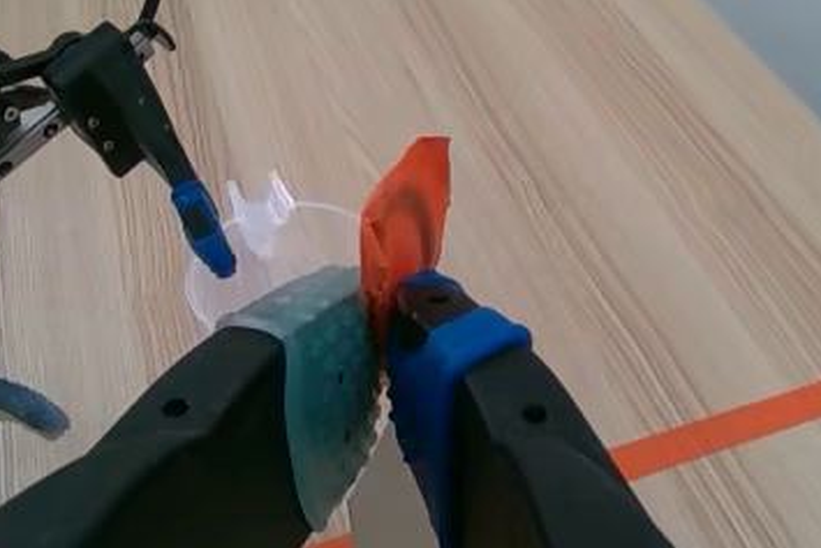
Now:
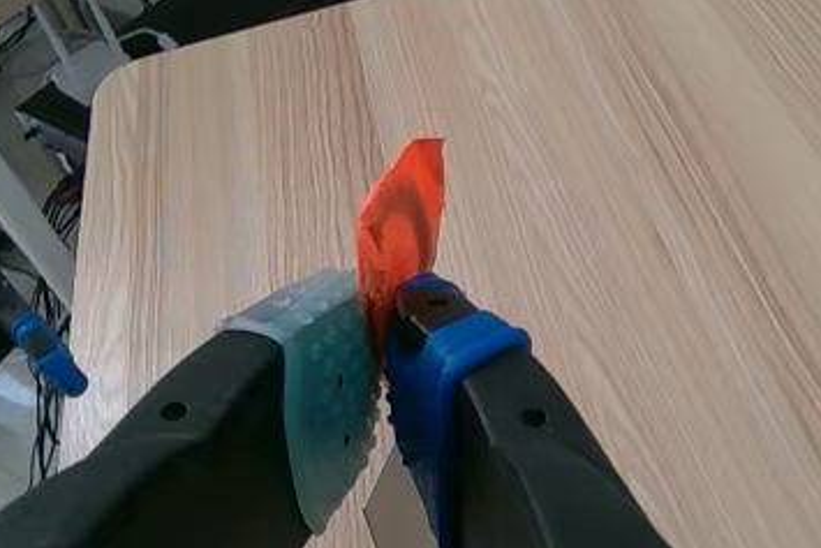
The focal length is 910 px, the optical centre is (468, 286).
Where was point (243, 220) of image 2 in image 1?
hidden
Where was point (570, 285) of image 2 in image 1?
[341, 102]
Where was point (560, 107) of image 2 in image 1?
out of view
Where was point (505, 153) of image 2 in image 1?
[292, 17]
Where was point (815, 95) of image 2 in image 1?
out of view
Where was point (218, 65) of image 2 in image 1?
out of view
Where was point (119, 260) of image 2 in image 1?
out of view
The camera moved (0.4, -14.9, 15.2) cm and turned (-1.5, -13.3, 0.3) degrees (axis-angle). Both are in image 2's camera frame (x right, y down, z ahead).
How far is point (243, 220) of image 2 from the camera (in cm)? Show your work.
Match in image 1: hidden, so can't triangulate
Depth by eye ≈ 56.8 cm
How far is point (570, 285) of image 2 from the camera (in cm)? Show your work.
Match in image 1: (341, 102)
Lens distortion: small
Without the rotation = (341, 102) rotated by (1.5, 13.3, -0.3) degrees = (552, 78)
Disparity in y = 78 - 285 = -207 px
Pixels from centre = 78 - 286 = -208 px
Depth = (focal length * move down - pixels from centre * move ahead) / disparity = (910 * (-14.9) - (-208) * 15.2) / (-207) = (-13559 - (-3161.6)) / (-207) = -10397.4 / (-207) = 50.2 cm
